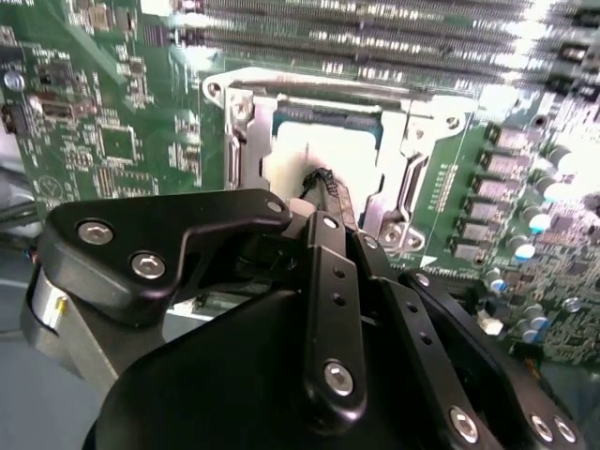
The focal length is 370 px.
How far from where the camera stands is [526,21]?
4.85 inches

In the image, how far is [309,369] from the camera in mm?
63

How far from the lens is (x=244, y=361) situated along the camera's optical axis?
0.227 ft

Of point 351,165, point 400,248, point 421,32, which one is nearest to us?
point 421,32

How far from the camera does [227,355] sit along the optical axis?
0.225 ft

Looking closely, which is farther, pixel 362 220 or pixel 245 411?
pixel 362 220

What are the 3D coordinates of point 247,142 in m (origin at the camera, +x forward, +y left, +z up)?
(0.153, 0.021, 0.032)

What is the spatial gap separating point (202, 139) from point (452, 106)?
0.336ft

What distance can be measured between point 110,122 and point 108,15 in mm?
43

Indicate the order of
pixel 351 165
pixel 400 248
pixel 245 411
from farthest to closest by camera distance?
pixel 400 248 > pixel 351 165 > pixel 245 411

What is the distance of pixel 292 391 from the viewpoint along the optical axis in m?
0.066

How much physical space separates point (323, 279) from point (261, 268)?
3.1 cm

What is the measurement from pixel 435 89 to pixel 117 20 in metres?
0.123

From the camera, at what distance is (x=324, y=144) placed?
148 mm

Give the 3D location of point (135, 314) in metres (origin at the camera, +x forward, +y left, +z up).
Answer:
(0.070, 0.031, -0.018)

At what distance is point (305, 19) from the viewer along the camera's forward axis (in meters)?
0.131

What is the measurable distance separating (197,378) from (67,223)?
40 mm

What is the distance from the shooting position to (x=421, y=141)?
14.6 cm

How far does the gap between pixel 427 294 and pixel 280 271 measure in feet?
0.153

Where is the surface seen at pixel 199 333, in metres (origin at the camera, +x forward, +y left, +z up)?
(0.071, 0.019, -0.021)

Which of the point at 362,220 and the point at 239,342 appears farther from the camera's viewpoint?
the point at 362,220

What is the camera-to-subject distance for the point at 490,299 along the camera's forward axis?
0.169 meters

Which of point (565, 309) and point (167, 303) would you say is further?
point (565, 309)
